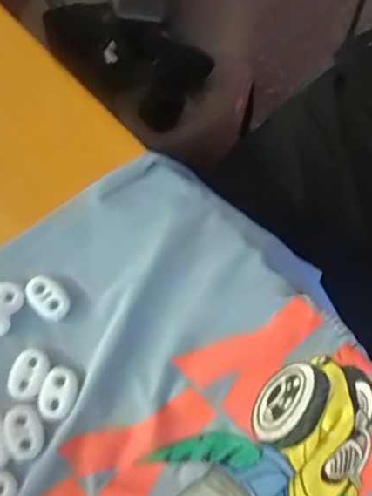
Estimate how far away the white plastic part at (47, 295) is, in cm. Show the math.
Edges: (29, 280), (65, 316)
Actual size: about 2.3 cm
Apparent size = sqrt((65 - 29)^2 + (316 - 280)^2) = 51 px
Focal length: about 540 px
Distance = focal length * actual size / apparent size = 540 * 2.3 / 51 = 24.4 cm
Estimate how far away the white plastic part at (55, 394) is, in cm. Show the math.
Edges: (69, 367), (47, 421)
Actual size: about 2.5 cm
Apparent size = sqrt((69 - 47)^2 + (421 - 367)^2) = 58 px
Distance = focal length * actual size / apparent size = 540 * 2.5 / 58 = 23.3 cm
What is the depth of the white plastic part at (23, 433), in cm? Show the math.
Edges: (23, 404), (23, 462)
Actual size: about 2.4 cm
Apparent size = 462 - 404 = 58 px
Distance = focal length * actual size / apparent size = 540 * 2.4 / 58 = 22.3 cm
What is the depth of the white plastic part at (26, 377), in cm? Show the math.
Edges: (40, 350), (14, 399)
Actual size: about 2.4 cm
Apparent size = sqrt((40 - 14)^2 + (399 - 350)^2) = 55 px
Distance = focal length * actual size / apparent size = 540 * 2.4 / 55 = 23.6 cm
